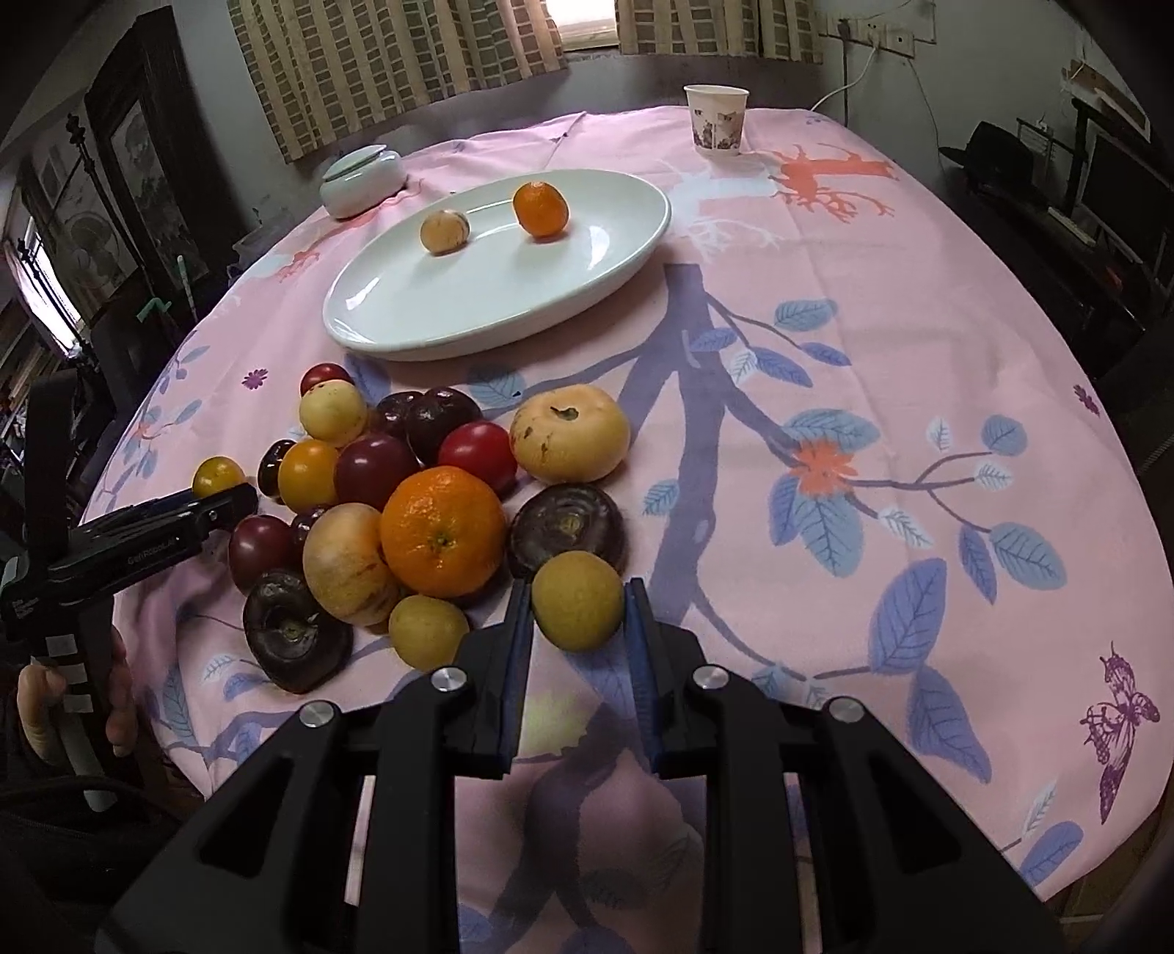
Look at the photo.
(1) Is the tan fruit at column 569, row 435's width bigger than 10 cm?
Solution: No
(2) Can you tell how far the small yellow fruit at column 332, row 412 is from the camera (centimeters)? Leave out the unit.
Solution: 21
(3) For my depth test, please say which of the tan fruit at column 569, row 435 and the yellow-green fruit at column 577, row 594 is the farther object.
Solution: tan fruit
(4) At what distance from the camera does the oval white plate appear (centimeters)? Leave out the unit.
Solution: 30
